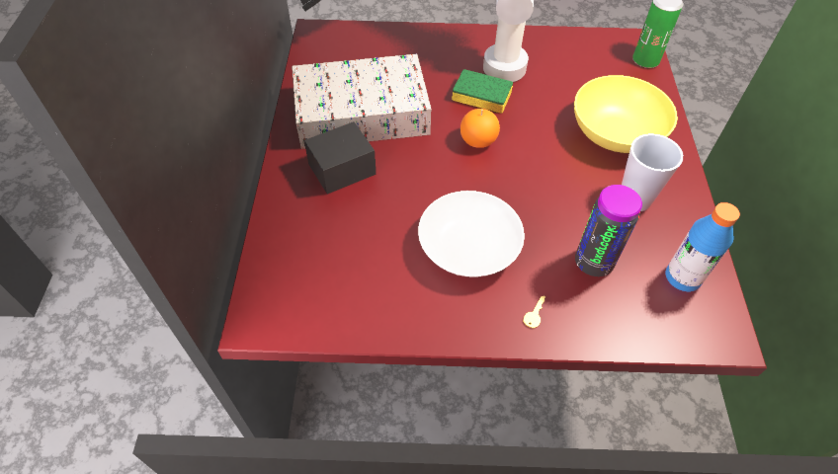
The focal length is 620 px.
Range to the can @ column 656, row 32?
Approximately 113.6 centimeters
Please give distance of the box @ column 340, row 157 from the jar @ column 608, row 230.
Approximately 42.3 centimeters
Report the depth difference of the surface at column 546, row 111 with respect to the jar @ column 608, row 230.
Approximately 30.3 centimeters
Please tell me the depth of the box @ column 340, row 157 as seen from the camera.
Approximately 97.9 centimeters
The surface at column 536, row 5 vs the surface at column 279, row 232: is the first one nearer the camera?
No
